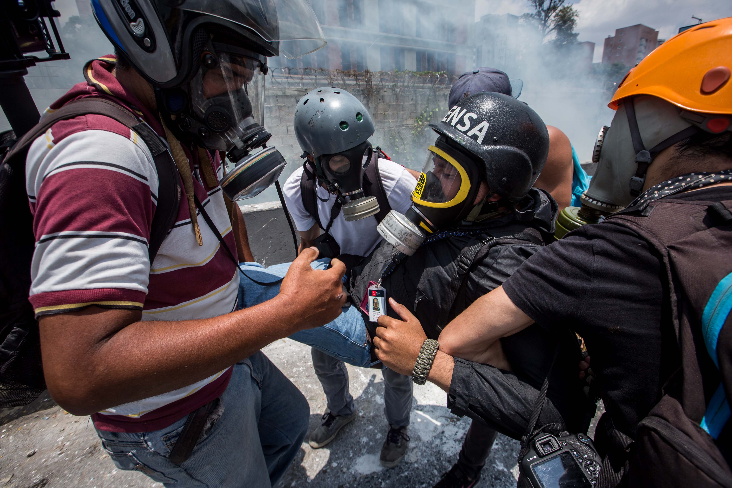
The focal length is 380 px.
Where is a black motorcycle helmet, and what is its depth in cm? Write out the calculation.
Pixel: (498, 140)
Endpoints: (459, 102), (536, 176)
Size in pixels = √((536 − 459)² + (176 − 102)²) = 107 px
Physical size ≈ 23.2 cm
Depth = focal length × physical size ÷ size in pixels = 380 × 23.2 ÷ 107 = 82.4 cm
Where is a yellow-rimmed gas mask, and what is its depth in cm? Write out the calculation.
Pixel: (434, 198)
Endpoints: (396, 246), (466, 156)
Size in pixels = √((466 − 396)² + (246 − 156)²) = 114 px
Physical size ≈ 25.7 cm
Depth = focal length × physical size ÷ size in pixels = 380 × 25.7 ÷ 114 = 85.7 cm
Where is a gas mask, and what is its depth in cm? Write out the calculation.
Pixel: (227, 116)
Endpoints: (203, 37), (256, 194)
Size in pixels = √((256 − 203)² + (194 − 37)²) = 166 px
Physical size ≈ 30.6 cm
Depth = focal length × physical size ÷ size in pixels = 380 × 30.6 ÷ 166 = 70.0 cm
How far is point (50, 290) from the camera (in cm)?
47.4
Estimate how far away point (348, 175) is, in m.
1.122
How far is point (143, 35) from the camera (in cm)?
60.9
